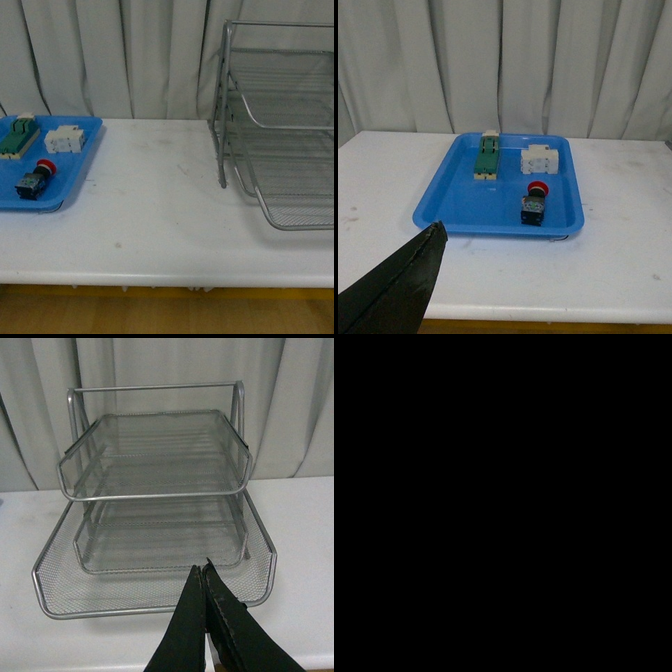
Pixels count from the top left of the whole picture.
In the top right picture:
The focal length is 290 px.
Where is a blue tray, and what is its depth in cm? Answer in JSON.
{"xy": [481, 204], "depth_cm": 51.8}
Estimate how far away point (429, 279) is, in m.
0.088
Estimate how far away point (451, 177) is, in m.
0.574
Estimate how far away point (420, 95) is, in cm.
68.1
